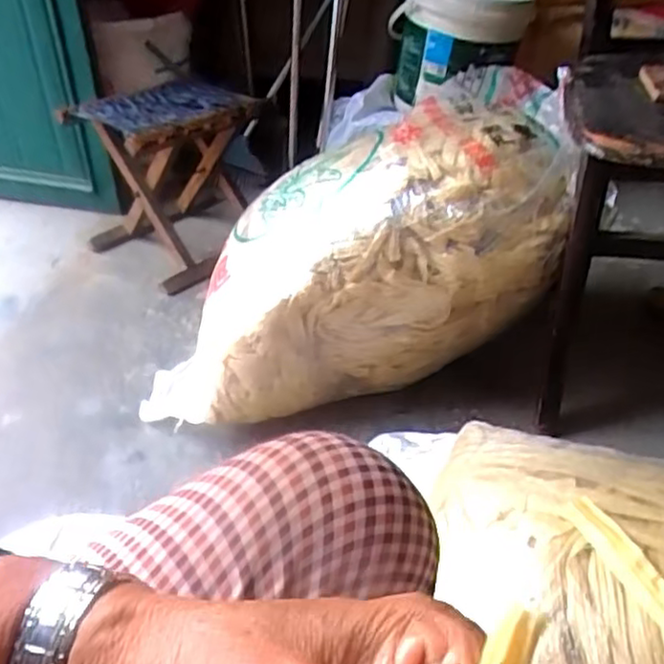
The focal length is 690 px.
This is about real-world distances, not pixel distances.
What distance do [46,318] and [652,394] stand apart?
104.1 centimetres

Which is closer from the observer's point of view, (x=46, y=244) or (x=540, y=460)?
(x=540, y=460)

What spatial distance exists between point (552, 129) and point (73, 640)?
88.3 centimetres

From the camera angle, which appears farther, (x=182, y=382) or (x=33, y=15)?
(x=33, y=15)

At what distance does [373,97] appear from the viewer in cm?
172.5

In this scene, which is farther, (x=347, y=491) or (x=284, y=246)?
(x=284, y=246)

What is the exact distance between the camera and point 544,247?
33.13 inches

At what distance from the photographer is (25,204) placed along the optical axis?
1610 mm

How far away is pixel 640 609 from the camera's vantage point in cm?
47.7

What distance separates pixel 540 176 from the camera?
0.855m

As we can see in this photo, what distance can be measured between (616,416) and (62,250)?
1.140m

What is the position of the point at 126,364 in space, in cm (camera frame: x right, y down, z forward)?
(-32.7, 5.1, 110.6)

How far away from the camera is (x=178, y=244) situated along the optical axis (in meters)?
1.368

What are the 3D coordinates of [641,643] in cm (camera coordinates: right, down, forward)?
(20.6, 20.8, 46.3)

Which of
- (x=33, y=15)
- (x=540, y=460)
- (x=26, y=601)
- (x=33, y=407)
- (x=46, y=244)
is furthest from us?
(x=46, y=244)

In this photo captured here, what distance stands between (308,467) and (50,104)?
4.462 feet

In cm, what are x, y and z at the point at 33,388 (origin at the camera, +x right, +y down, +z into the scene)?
(-46.0, 8.8, 106.9)

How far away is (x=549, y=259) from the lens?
2.752ft

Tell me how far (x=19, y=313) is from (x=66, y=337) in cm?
13.8

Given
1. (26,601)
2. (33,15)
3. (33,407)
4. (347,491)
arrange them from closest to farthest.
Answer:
(26,601)
(347,491)
(33,407)
(33,15)

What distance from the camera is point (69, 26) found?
4.244 ft

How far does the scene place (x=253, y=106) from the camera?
1.324m

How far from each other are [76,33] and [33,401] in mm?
698
